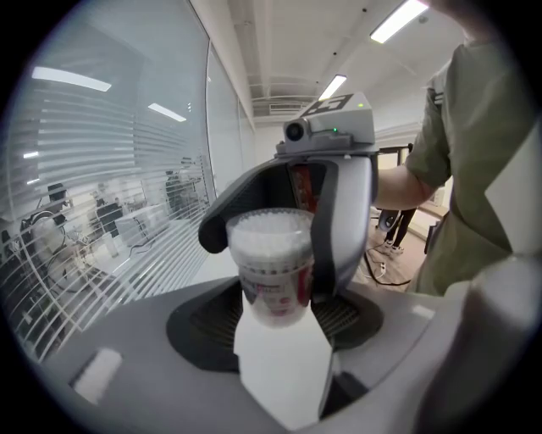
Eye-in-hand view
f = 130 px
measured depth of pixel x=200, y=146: 64.4cm
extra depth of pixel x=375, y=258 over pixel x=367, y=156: 130.2cm
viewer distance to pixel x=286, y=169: 12.4cm
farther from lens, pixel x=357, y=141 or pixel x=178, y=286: pixel x=178, y=286
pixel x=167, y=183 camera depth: 41.7cm
